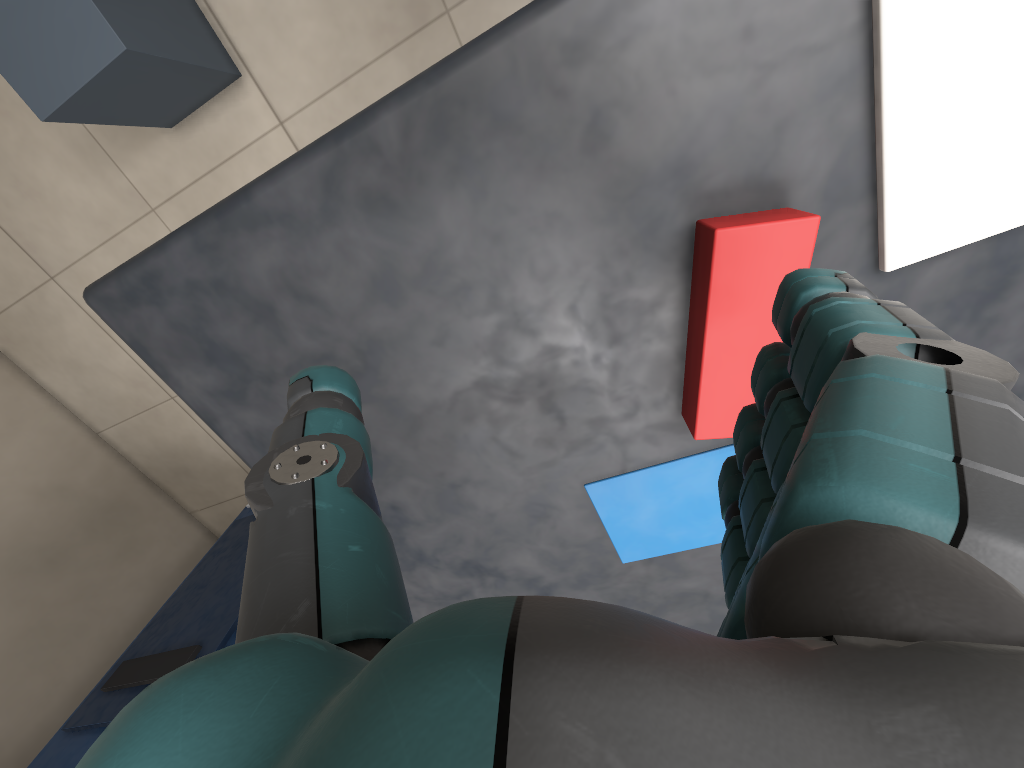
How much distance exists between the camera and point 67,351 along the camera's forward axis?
1.456m

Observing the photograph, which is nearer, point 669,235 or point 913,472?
point 913,472

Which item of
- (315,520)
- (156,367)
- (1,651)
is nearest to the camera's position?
(315,520)

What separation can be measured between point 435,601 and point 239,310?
38.6 centimetres

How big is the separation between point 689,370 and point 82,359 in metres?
2.067

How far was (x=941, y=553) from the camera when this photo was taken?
0.042 meters

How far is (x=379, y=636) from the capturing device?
0.252ft

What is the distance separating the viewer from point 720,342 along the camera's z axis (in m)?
0.257

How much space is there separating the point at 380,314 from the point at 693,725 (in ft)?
1.011

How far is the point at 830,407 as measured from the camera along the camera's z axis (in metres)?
0.067

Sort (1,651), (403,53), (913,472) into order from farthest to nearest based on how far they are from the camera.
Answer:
(1,651) > (403,53) > (913,472)

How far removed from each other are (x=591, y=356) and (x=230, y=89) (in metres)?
1.265

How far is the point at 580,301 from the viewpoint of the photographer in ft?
0.939

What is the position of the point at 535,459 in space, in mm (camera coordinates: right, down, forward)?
(21, 68, 364)

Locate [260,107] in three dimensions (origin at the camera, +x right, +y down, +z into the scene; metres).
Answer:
(-0.641, -0.705, 1.025)

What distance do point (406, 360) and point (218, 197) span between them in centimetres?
122.6

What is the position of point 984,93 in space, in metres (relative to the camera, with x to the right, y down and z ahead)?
(0.243, -0.149, 0.207)

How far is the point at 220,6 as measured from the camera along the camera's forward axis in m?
0.929

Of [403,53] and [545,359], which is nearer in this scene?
[545,359]

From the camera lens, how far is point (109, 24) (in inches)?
27.71

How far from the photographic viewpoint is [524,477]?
376mm

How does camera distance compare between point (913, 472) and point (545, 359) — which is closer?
point (913, 472)

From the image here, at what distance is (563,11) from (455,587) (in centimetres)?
51.4
